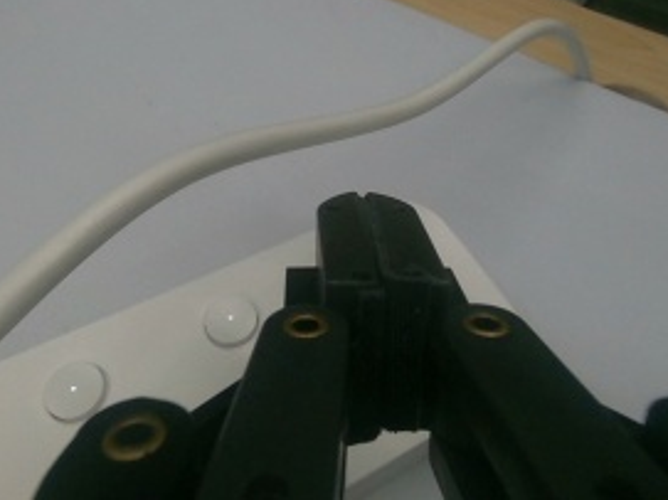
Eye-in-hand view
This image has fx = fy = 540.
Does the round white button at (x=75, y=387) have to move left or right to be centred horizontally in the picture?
right
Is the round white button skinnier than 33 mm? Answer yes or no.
yes
